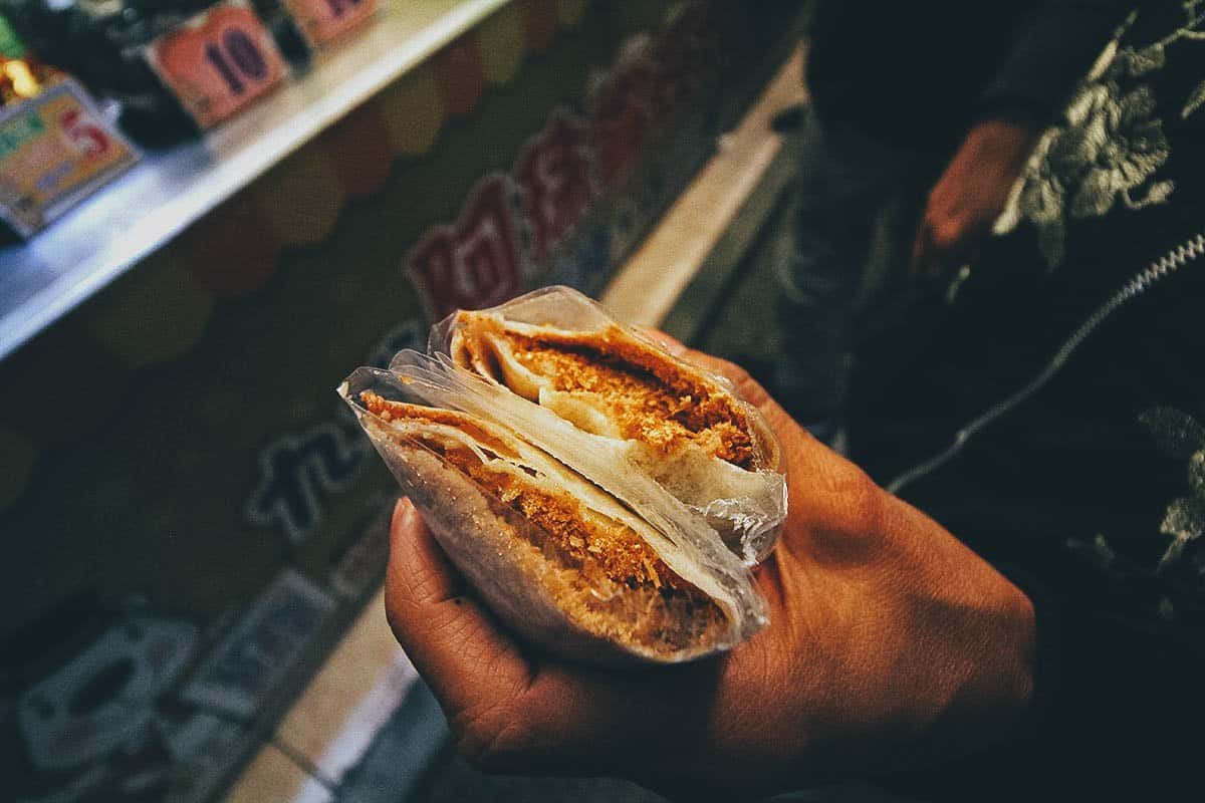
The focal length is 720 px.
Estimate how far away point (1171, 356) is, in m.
0.19
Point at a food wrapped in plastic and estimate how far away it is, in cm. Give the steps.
Position in the image: (582, 479)
Edge pixels: (402, 353), (763, 602)
Size in pixels = √((763 − 402)² + (602 − 353)²) = 439 px
Real size ≈ 10.5 cm
Distance from the camera = focal length × real size / size in pixels = 720 × 10.5 / 439 = 17.2 cm
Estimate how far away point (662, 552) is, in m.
0.17
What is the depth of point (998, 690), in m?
0.19
